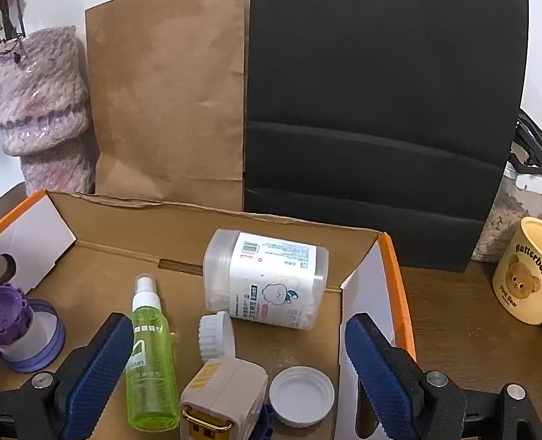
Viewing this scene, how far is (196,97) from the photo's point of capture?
0.937 feet

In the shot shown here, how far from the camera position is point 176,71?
276 millimetres

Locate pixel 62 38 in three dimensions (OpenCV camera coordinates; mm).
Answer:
(-228, -210, 249)

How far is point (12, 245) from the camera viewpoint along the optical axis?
210 millimetres

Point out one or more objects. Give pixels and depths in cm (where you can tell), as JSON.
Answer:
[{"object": "yellow bear mug", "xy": [539, 286]}, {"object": "orange-edged cardboard box", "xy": [397, 291], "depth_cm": 17.5}, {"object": "green spray bottle", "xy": [150, 367], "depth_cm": 15.8}, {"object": "cotton swab box", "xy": [267, 286], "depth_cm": 20.0}, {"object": "ridged white cap", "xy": [216, 334], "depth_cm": 17.6}, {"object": "purple toothed container", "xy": [11, 322], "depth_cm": 15.0}]

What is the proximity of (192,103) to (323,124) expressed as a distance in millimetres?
133

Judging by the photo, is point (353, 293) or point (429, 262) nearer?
point (353, 293)

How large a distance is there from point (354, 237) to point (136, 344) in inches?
6.77

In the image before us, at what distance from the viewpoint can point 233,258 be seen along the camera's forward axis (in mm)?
199

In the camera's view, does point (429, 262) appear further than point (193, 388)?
Yes

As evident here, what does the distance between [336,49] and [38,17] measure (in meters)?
0.422

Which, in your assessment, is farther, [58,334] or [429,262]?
[429,262]

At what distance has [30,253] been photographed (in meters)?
0.228

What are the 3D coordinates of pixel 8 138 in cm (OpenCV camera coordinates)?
(-30.5, -10.2, 26.2)

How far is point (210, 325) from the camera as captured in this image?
0.602 feet

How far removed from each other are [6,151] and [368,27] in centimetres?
40.7

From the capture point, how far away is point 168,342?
18.6cm

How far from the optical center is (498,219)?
0.913 feet
